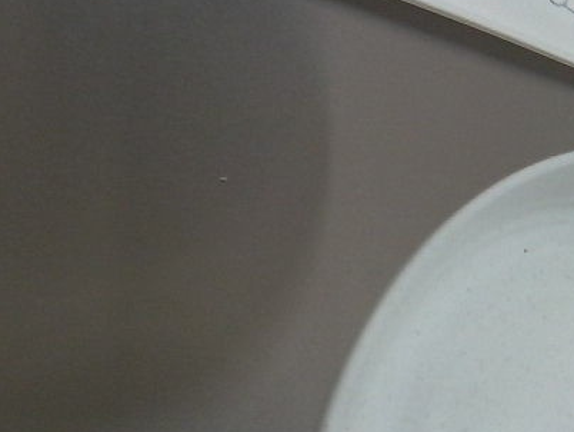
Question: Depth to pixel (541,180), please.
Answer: Measured from the camera, pixel (541,180) is 18.4 cm away.

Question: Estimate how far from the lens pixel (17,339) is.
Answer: Along the camera's viewing axis, pixel (17,339) is 21.9 cm out.

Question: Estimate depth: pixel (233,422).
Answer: The camera's distance to pixel (233,422) comes out to 27.5 cm.

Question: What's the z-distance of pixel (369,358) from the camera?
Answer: Pixel (369,358) appears at a camera distance of 17.0 cm.

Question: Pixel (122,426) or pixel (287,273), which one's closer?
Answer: Looking at pixel (287,273) and pixel (122,426), what sits nearer the lens is pixel (122,426).

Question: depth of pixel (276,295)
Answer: The distance from the camera to pixel (276,295) is 28.5 cm.

